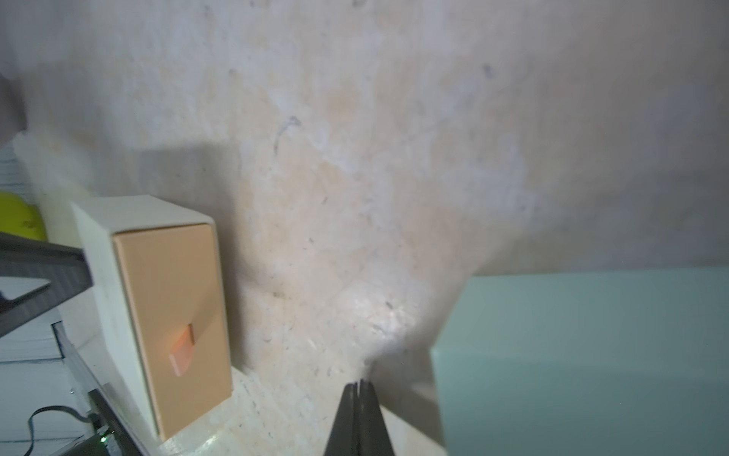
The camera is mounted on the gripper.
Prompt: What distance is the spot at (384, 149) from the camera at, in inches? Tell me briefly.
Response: Looks like 3.0 in.

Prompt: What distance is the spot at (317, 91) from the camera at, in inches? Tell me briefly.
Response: Approximately 3.3 in.

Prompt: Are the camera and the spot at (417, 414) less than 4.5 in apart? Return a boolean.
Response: True

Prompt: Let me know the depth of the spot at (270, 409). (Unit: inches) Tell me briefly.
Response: I'd estimate 5.6 in.

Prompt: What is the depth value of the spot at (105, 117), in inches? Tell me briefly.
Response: Depth: 7.0 in.

